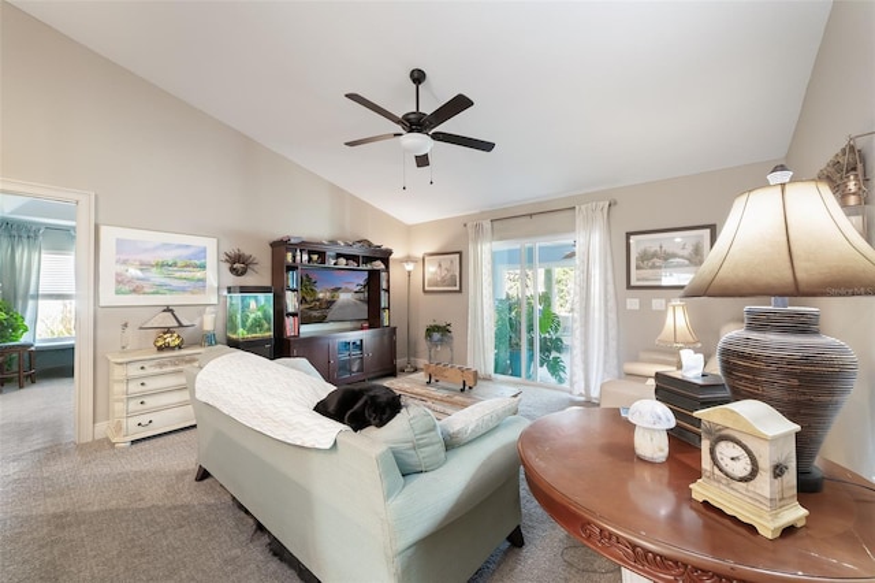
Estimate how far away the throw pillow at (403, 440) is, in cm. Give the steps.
Endpoints: (359, 433), (446, 459)
Actual size ≈ 32.5 cm
Apparent size = √((446 - 359)² + (459 - 433)²) = 91 px
Focal length ≈ 340 px
Distance from the camera = focal length × actual size / apparent size = 340 × 32.5 / 91 = 121.4 cm
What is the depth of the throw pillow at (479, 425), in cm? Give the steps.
Endpoints: (442, 436), (520, 400)
Actual size ≈ 39.3 cm
Apparent size = √((520 - 442)² + (436 - 400)²) = 86 px
Distance from the camera = focal length × actual size / apparent size = 340 × 39.3 / 86 = 155.4 cm
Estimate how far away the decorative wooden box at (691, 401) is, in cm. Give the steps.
Endpoints: (654, 397), (731, 397)
Actual size ≈ 25.4 cm
Apparent size = 731 - 654 = 77 px
Distance from the camera = focal length × actual size / apparent size = 340 × 25.4 / 77 = 112.2 cm
